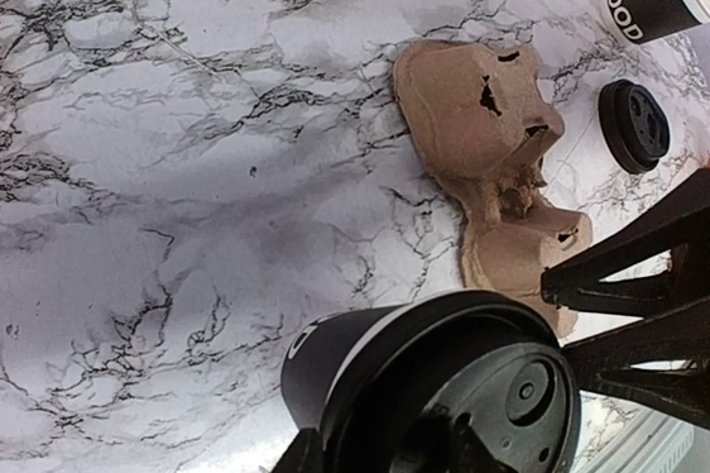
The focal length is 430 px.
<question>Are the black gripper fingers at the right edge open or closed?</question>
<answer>The gripper looks open, with a gap between its fingers.</answer>
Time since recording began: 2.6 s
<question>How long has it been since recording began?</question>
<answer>It has been 2.6 s since recording began.</answer>
<question>How far does the arm still need to advance before the fingertips are even with the small black lidded paper cup at column 476, row 373?</question>
<answer>around 0.8 cm</answer>
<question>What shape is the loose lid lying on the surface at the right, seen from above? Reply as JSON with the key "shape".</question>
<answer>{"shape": "round"}</answer>
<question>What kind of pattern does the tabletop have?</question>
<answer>Marble-like dark veins</answer>
